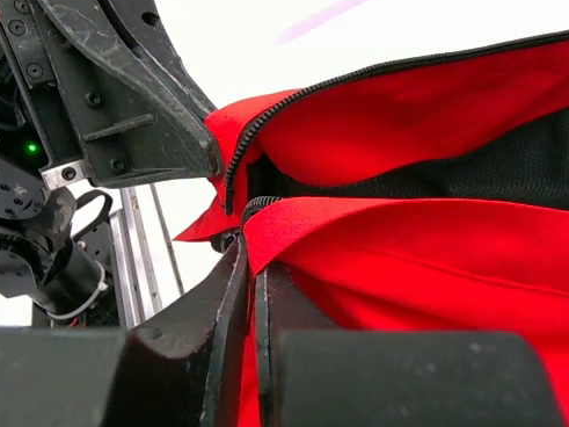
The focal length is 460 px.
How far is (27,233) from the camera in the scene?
33.9 centimetres

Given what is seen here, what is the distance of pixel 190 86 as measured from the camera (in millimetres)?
166

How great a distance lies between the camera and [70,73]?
0.615ft

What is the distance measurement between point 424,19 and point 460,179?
0.45 metres

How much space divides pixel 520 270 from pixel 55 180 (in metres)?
0.20

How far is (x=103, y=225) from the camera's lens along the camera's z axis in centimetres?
52.2

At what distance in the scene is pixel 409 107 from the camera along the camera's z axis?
0.18 meters

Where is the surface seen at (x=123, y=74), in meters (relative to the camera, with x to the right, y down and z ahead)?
(-0.059, -0.051, 0.164)

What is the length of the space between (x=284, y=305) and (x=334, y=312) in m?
0.06

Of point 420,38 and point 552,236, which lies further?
point 420,38

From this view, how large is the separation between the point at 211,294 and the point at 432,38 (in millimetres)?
545

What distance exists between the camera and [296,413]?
3.2 cm

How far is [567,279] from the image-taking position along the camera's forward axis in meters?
0.17

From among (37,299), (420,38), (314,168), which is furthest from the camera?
(420,38)

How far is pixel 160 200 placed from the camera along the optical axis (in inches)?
20.63

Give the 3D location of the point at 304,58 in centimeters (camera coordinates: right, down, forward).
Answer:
(2.7, -21.5, 62.5)

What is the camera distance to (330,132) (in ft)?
0.57

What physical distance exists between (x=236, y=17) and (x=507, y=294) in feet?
1.96

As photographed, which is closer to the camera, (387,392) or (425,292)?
(387,392)

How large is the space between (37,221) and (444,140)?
30.0 cm

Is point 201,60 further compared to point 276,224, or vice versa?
point 201,60

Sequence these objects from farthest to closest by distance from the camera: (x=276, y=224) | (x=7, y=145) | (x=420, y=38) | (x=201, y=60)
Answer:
(x=201, y=60), (x=420, y=38), (x=7, y=145), (x=276, y=224)

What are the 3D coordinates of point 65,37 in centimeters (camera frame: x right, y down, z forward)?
(-8.6, -6.9, 17.3)
